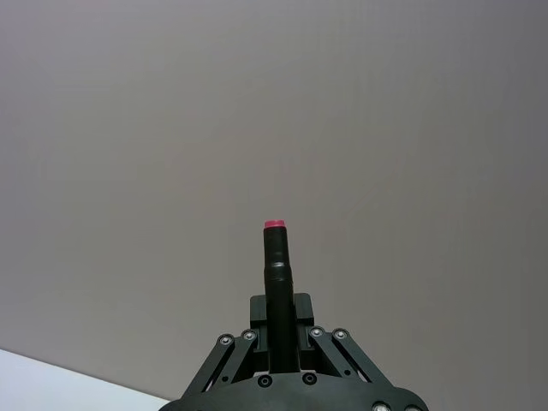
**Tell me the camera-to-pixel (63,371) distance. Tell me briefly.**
In this image, the depth of pixel (63,371) is roughly 0.453 m.

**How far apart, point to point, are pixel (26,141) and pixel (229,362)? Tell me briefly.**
From pixel (26,141) to pixel (229,362) it is 0.445 m.

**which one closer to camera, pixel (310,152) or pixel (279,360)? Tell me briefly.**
Between pixel (310,152) and pixel (279,360), the one more in the foreground is pixel (279,360).

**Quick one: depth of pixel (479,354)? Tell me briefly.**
Pixel (479,354) appears at a camera distance of 0.297 m.

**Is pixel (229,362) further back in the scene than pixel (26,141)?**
No.

